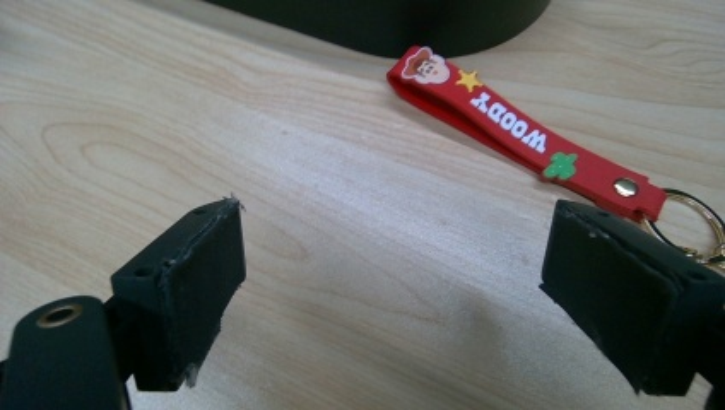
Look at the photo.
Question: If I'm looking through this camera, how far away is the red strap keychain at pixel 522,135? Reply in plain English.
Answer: The depth is 138mm.

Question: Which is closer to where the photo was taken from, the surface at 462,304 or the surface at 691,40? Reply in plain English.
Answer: The surface at 462,304, by the look of it.

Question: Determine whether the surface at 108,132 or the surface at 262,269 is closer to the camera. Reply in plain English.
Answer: The surface at 262,269 is closest.

